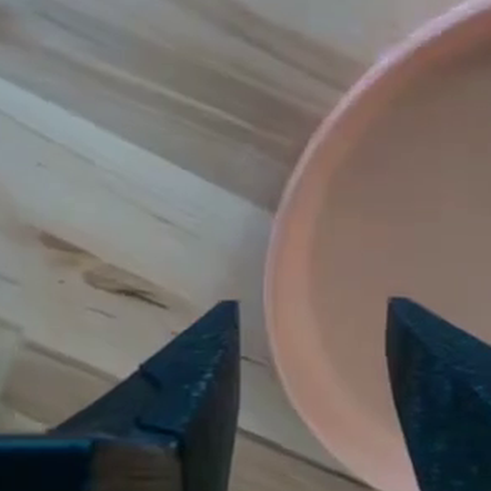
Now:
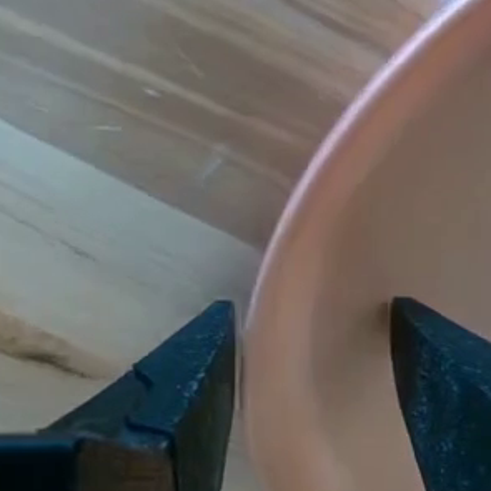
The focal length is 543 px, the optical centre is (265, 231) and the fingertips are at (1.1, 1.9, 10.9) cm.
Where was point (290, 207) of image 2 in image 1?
[287, 193]
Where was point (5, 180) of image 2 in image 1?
[116, 172]
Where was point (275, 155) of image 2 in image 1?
[282, 154]
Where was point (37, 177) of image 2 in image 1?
[135, 170]
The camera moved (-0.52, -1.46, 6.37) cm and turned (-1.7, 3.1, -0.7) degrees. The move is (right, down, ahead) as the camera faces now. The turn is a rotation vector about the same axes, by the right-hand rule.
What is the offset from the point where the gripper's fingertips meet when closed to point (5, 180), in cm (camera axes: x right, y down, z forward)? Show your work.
Same point in image 1: (116, 172)
Lens distortion: small
Without the rotation = (116, 172) rotated by (1.7, -3.1, 0.7) degrees = (84, 152)
Disparity in x = 84 - 5 = 79 px
Pixels from centre = 84 - 265 = -181 px
Depth = (focal length * move right - pixels from centre * move ahead) / disparity = (543 * (-0.52) - (-181) * 6.37) / 79 = (-282.36 - (-1152.97)) / 79 = 870.61 / 79 = 11.0 cm
Right of the camera = (x - centre x) * depth / focal length = (5 - 265) * 11.0 / 543 = -5.3 cm
Down from the camera = (y - centre y) * depth / focal length = (180 - 231) * 11.0 / 543 = -1.0 cm
Offset = (right, down, depth) - fingertips = (-5.3, -1.0, 11.0) - (1.1, 1.9, 10.9) = (-6.4, -2.9, 0.1) cm
Between the fingers? no
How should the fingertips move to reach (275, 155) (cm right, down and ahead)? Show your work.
Same point in image 1: (282, 154)
Lens distortion: small
Without the rotation = (282, 154) rotated by (1.7, -3.1, 0.7) degrees = (254, 138)
Disparity in x = 254 - 275 = -21 px
Pixels from centre = 254 - 265 = -11 px
Depth = (focal length * move right - pixels from centre * move ahead) / disparity = (543 * (-0.52) - (-11) * 6.37) / (-21) = (-282.36 - (-70.07)) / (-21) = -212.29 / (-21) = 10.1 cm
Right of the camera = (x - centre x) * depth / focal length = (275 - 265) * 10.1 / 543 = 0.2 cm
Down from the camera = (y - centre y) * depth / focal length = (155 - 231) * 10.1 / 543 = -1.4 cm
Offset = (right, down, depth) - fingertips = (0.2, -1.4, 10.1) - (1.1, 1.9, 10.9) = (-0.9, -3.3, -0.8) cm
Between the fingers? no
